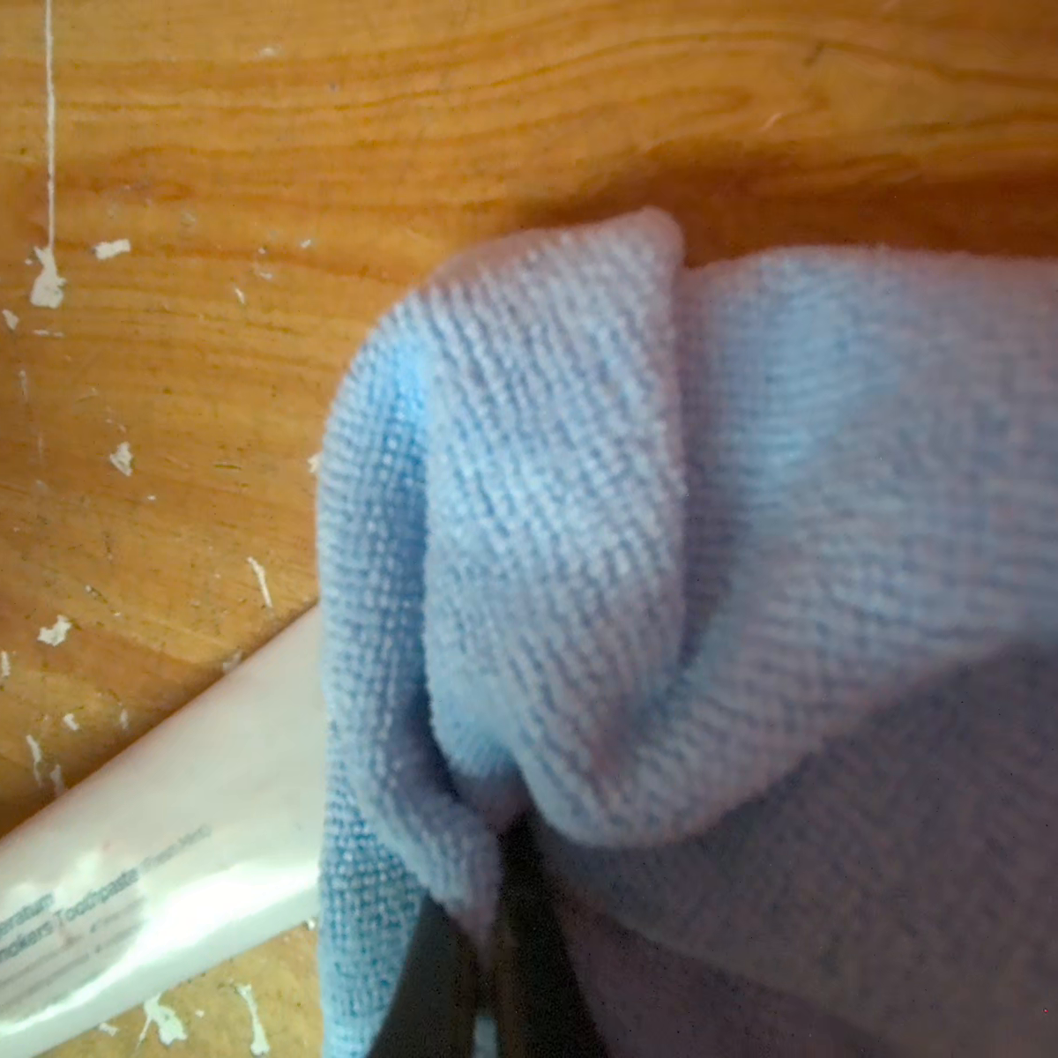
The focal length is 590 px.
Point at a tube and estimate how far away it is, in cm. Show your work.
Pixel: (161, 868)
Opposite edges: (26, 821), (153, 994)
Size in pixels = sqrt((153 - 26)^2 + (994 - 821)^2) = 215 px
Real size: about 4.3 cm
Distance = focal length * real size / size in pixels = 590 * 4.3 / 215 = 11.8 cm
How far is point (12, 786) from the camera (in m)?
0.149
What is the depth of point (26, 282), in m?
0.141
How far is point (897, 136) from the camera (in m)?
0.085
